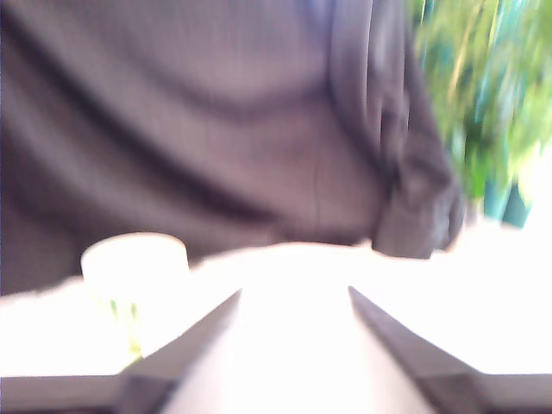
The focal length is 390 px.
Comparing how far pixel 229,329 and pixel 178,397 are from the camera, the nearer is pixel 178,397.
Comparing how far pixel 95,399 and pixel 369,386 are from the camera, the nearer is pixel 95,399.
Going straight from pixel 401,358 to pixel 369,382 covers 0.9 inches.
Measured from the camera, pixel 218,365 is 3.8 inches away.
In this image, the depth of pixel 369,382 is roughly 4.0 inches.
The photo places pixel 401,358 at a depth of 3.3 inches.
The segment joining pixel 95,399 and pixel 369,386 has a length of 2.8 inches.
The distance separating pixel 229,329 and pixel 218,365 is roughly 0.4 inches.
